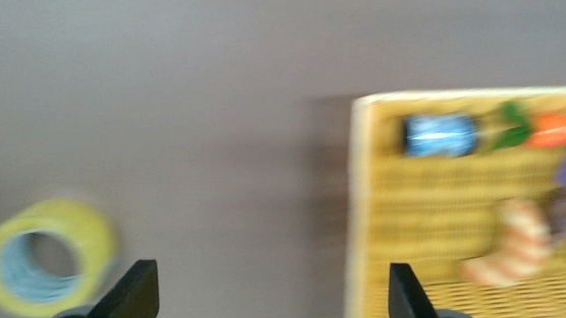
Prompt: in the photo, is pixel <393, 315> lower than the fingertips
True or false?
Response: True.

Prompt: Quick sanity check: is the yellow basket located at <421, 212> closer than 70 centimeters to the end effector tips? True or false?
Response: True

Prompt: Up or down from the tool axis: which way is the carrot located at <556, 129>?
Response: To aim directly at the carrot located at <556, 129>, the end effector must shift, in its own frame, up.

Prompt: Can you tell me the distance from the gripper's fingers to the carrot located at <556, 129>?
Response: Close to 41.6 centimeters.

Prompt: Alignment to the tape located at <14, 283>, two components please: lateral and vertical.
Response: Go 29.1 centimeters to the left and 13.2 centimeters down.

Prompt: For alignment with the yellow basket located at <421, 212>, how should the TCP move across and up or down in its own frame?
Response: The sideways and vertical offset from the gripper's axis to the yellow basket located at <421, 212> is 15.8 centimeters to the right and 8.0 centimeters down.

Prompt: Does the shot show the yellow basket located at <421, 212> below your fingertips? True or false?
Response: False.

